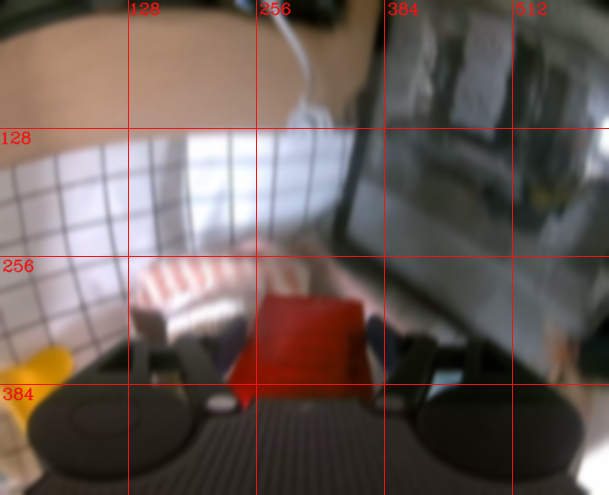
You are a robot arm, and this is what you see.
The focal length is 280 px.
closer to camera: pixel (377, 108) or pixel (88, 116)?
pixel (88, 116)
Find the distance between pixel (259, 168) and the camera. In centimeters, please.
28.1cm
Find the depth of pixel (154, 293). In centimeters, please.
20.2cm
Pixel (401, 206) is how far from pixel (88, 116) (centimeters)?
32.9cm
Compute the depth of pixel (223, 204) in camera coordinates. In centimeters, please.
29.2cm
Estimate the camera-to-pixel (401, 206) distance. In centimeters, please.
29.8cm
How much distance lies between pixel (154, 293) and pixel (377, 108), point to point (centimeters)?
28.8cm
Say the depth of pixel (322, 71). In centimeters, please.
29.5cm
